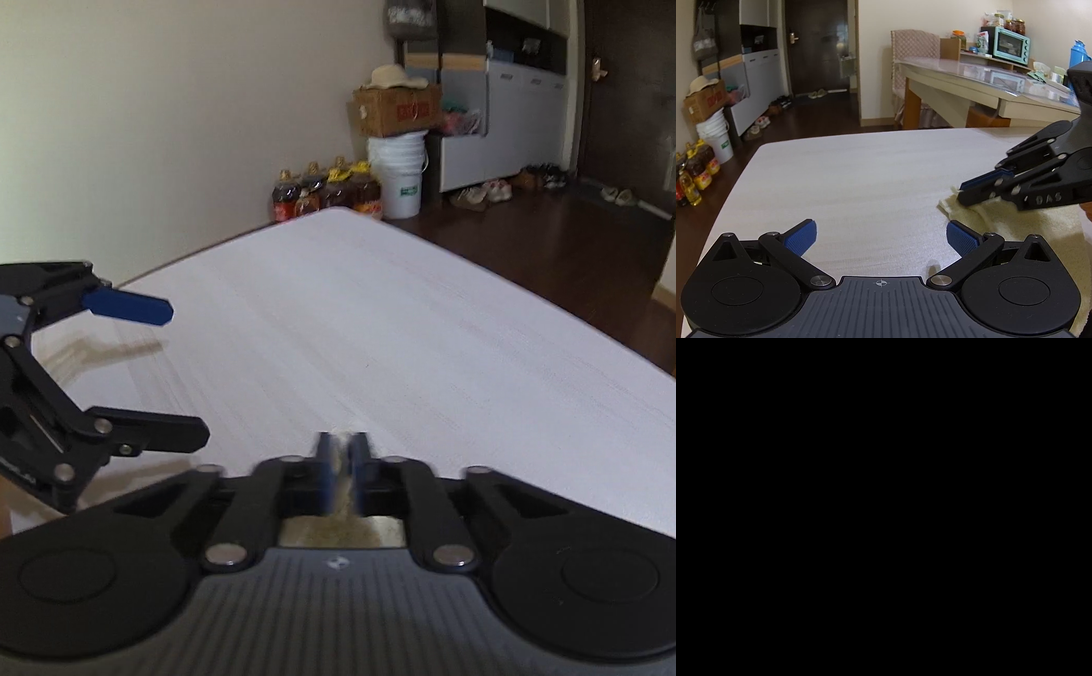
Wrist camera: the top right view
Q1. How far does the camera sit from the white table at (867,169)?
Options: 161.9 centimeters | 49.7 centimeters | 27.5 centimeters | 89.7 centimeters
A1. 27.5 centimeters

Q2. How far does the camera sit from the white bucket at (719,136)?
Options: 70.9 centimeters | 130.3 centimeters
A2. 130.3 centimeters

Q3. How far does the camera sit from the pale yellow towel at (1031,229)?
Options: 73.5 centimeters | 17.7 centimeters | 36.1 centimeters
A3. 17.7 centimeters

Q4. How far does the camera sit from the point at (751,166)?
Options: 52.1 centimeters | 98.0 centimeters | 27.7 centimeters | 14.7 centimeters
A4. 27.7 centimeters

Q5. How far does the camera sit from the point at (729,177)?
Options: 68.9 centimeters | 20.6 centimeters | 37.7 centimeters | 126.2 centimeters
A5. 126.2 centimeters

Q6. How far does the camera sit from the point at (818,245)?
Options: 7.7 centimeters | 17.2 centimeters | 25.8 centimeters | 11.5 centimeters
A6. 17.2 centimeters

